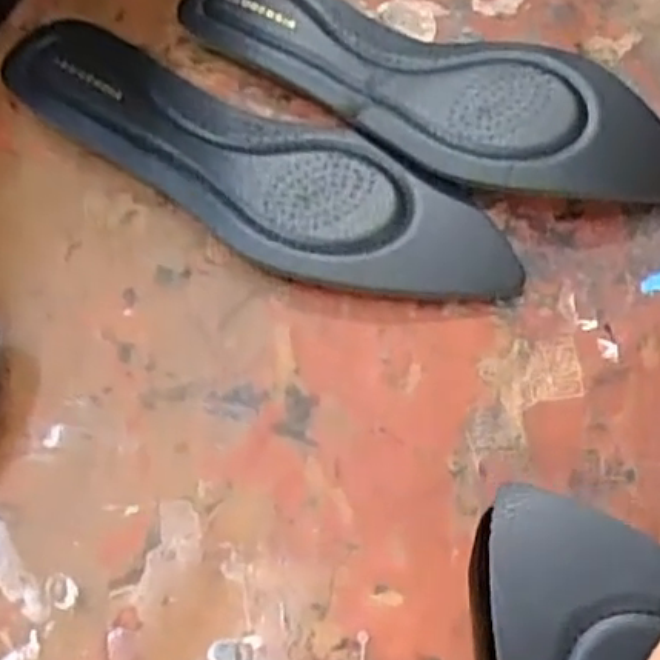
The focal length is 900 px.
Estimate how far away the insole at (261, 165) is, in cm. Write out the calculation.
Edge pixels: (0, 72), (521, 290)
Real size: about 23.6 cm
Apparent size = sqrt((521 - 0)^2 + (290 - 72)^2) = 565 px
Distance = focal length * real size / apparent size = 900 * 23.6 / 565 = 37.6 cm
